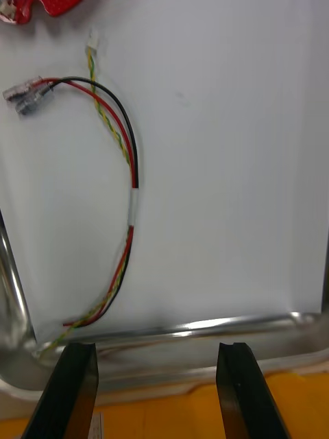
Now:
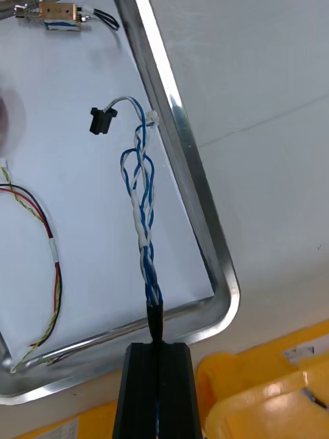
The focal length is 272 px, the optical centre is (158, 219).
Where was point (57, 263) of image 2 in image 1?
[132, 226]
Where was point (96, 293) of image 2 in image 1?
[173, 279]
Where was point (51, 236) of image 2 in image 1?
[135, 186]
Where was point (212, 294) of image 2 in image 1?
[319, 312]
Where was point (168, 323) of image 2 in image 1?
[255, 336]
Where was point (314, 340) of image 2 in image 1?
out of view
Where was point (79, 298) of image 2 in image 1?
[149, 280]
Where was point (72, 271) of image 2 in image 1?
[150, 243]
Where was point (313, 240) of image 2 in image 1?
out of view
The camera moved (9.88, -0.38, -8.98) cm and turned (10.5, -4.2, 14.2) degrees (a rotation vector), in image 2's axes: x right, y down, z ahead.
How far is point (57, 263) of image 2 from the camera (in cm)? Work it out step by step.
Same point in image 1: (132, 226)
Lens distortion: small
With the camera's turn undone = (132, 226) rotated by (-10.5, 4.2, -14.2) degrees = (160, 280)
Shift in x = 160 - 57 = 103 px
Pixels from centre = 160 - 158 = 2 px
Depth = (focal length * move right - pixels from centre * move ahead) / shift = (272 * 9.88 - 2 * (-8.98)) / 103 = (2687.36 - (-17.96)) / 103 = 2705.32 / 103 = 26.3 cm
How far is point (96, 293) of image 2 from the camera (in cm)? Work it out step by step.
Same point in image 1: (173, 279)
Lens distortion: small
With the camera's turn undone = (173, 279) rotated by (-10.5, 4.2, -14.2) degrees = (216, 326)
Shift in x = 216 - 96 = 120 px
Pixels from centre = 216 - 158 = 58 px
Depth = (focal length * move right - pixels from centre * move ahead) / shift = (272 * 9.88 - 58 * (-8.98)) / 120 = (2687.36 - (-520.84)) / 120 = 3208.2 / 120 = 26.7 cm
